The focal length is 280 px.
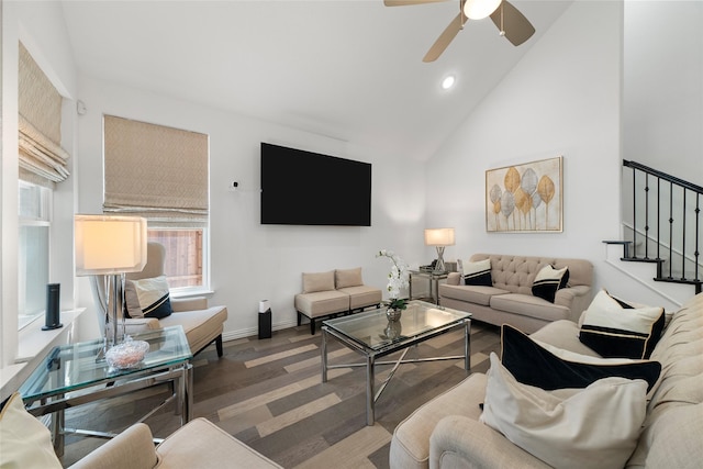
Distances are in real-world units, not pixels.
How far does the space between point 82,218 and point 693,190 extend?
4912 millimetres

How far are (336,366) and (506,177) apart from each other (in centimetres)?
349

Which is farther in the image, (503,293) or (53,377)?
(503,293)

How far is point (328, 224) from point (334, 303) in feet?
3.71

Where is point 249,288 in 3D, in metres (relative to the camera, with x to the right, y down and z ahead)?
(-1.22, 0.65, 3.34)

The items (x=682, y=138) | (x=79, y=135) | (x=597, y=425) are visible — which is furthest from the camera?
(x=682, y=138)

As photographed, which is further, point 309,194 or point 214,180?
point 309,194

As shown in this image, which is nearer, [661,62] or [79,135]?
[79,135]

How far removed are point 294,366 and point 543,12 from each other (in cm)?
498

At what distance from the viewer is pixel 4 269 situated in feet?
4.37

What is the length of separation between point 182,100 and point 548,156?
176 inches

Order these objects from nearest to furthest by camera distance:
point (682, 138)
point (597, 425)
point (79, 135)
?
point (597, 425) < point (79, 135) < point (682, 138)

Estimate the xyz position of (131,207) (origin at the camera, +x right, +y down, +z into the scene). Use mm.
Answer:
(-2118, -264, 2680)

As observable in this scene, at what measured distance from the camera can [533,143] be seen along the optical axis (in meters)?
3.84

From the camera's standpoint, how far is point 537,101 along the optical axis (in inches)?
150

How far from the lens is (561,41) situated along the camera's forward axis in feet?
11.7

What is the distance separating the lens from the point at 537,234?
3.81m

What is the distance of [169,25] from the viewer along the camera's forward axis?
92.9 inches

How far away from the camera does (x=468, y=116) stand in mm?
4566

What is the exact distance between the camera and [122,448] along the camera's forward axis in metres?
0.94

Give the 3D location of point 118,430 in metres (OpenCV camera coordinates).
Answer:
(-1.45, 1.21, 1.73)

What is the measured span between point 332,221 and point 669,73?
446 centimetres

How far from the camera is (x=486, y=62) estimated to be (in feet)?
12.4
